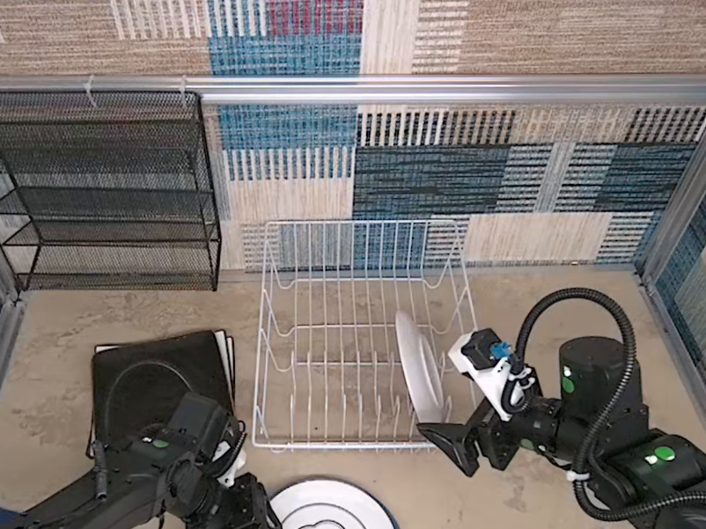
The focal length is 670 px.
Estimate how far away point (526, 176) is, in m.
1.123
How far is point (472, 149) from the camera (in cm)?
108.0
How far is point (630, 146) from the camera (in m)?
1.076
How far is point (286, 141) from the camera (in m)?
1.058
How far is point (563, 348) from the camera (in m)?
0.627
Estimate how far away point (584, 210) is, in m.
1.176
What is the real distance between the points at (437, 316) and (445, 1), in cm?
47.7
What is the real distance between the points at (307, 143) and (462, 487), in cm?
58.0
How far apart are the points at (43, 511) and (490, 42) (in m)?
0.827
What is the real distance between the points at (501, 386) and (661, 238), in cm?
73.6
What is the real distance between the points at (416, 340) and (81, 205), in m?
0.624
